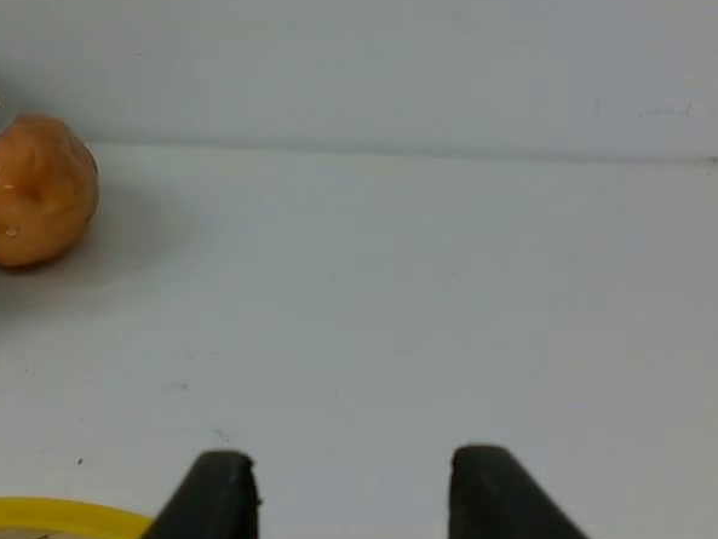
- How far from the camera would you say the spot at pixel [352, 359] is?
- The depth is 436 mm.
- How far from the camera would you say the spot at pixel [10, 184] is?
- The depth is 454 mm.
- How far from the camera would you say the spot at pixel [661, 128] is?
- The depth is 589 mm.
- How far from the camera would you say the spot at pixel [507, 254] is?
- The depth is 510 mm.
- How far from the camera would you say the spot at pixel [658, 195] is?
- The depth is 568 mm.
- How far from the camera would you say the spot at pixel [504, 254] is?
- The depth is 510 mm.
